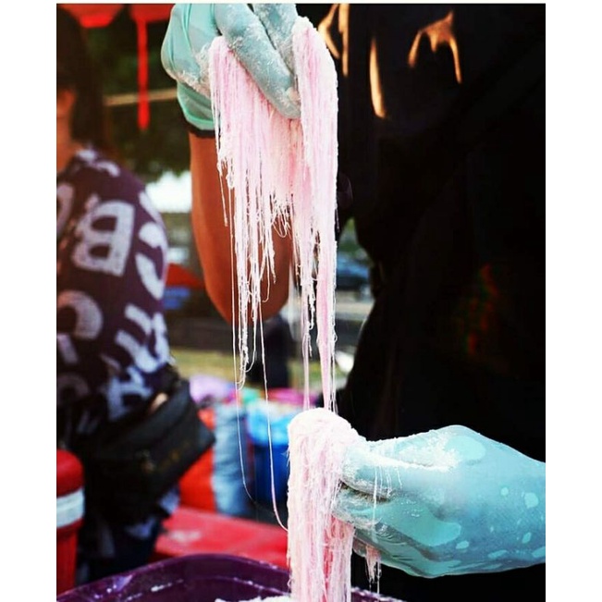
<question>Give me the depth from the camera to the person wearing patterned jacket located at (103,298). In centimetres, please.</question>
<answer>203 centimeters</answer>
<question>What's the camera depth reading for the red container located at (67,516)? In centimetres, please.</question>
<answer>199 centimeters</answer>
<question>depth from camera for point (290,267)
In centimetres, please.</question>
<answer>177 centimeters</answer>
